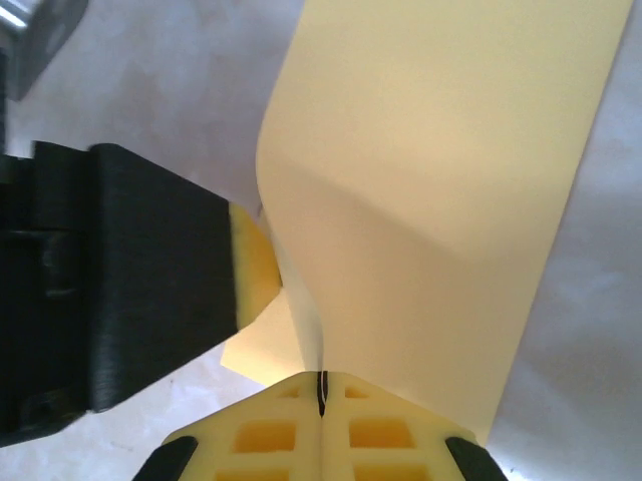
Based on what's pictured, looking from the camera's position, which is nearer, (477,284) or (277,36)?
(477,284)

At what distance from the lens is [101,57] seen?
185 mm

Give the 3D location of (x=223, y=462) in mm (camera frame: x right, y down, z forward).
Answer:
(-15, 32, 58)

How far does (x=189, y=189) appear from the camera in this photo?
10.1 centimetres

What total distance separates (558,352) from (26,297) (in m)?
0.133

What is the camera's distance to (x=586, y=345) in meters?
0.109

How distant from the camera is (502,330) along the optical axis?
0.117 m

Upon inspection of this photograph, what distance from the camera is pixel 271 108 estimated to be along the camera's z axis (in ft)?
0.489

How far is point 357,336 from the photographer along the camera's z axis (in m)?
0.133

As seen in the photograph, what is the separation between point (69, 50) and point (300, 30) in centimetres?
12.7

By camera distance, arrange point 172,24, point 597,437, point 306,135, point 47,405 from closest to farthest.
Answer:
point 47,405 → point 597,437 → point 306,135 → point 172,24

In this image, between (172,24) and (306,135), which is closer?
(306,135)

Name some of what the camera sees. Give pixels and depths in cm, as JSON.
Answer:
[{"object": "paper", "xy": [431, 180], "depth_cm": 12.6}]

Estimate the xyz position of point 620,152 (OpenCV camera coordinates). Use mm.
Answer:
(82, -25, 107)

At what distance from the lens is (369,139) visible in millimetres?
134

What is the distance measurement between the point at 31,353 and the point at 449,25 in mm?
144

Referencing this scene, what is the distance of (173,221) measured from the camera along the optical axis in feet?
0.318

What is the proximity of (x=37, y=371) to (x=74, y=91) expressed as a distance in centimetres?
16.2
